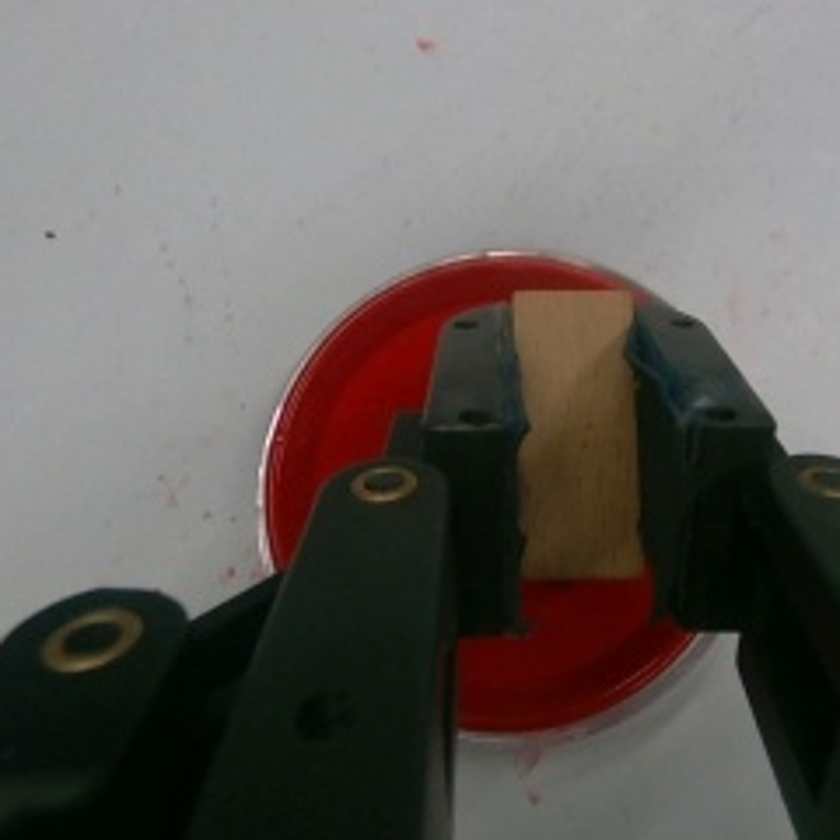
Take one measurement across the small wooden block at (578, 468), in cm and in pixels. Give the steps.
Real size: about 4.0 cm
Endpoints: (572, 293), (583, 580)
Size in pixels = sqrt((583 - 572)^2 + (580 - 293)^2) = 287 px
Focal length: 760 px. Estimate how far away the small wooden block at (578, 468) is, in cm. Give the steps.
Depth = focal length * real size / size in pixels = 760 * 4.0 / 287 = 10.6 cm
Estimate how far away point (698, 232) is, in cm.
14.3
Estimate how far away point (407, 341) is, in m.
0.128
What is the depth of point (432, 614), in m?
0.061
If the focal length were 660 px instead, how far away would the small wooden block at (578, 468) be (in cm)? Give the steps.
Depth = focal length * real size / size in pixels = 660 * 4.0 / 287 = 9.2 cm
